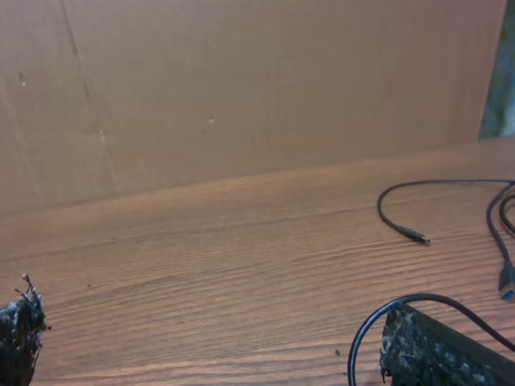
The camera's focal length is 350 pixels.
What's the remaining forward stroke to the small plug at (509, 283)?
18 centimeters
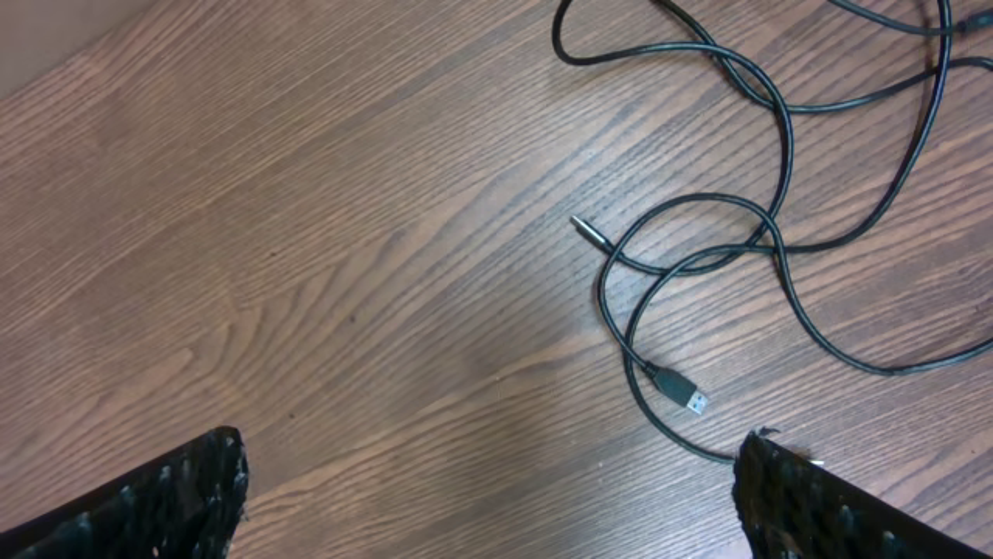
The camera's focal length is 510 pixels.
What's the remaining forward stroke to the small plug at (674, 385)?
19 centimeters
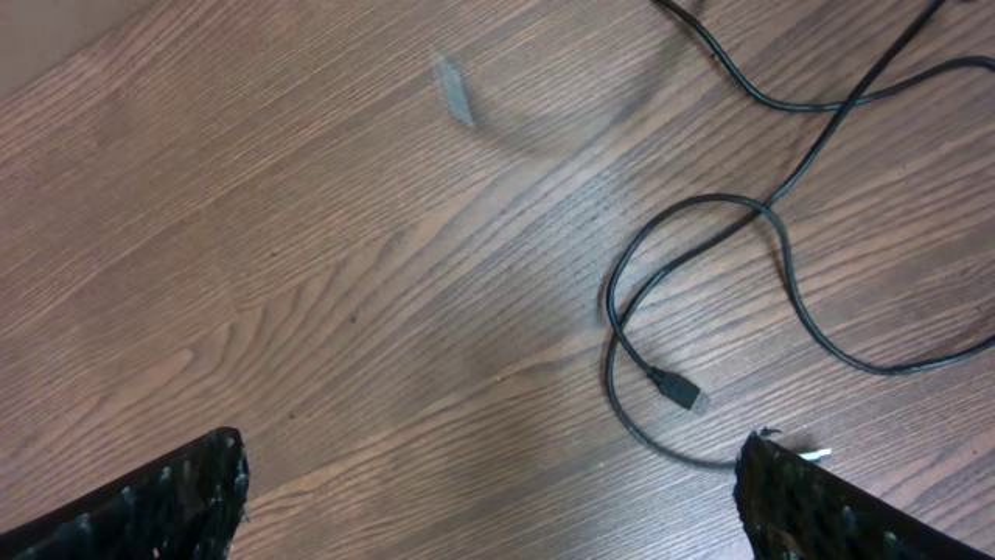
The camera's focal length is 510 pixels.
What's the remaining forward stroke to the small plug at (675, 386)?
19 centimeters
